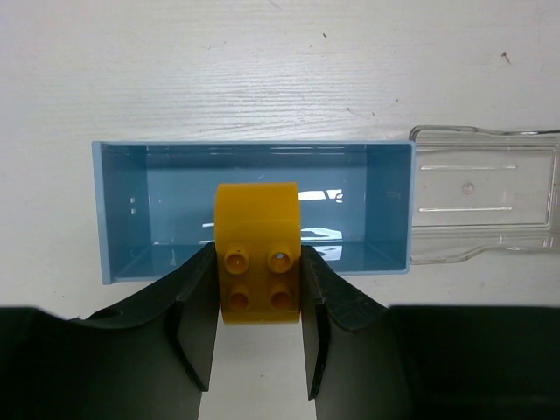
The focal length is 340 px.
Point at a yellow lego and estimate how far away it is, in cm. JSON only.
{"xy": [257, 227], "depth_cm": 12.5}
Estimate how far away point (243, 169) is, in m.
0.248
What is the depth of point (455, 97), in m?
0.255
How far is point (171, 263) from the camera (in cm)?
21.9
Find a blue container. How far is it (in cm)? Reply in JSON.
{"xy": [154, 187], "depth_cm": 24.5}
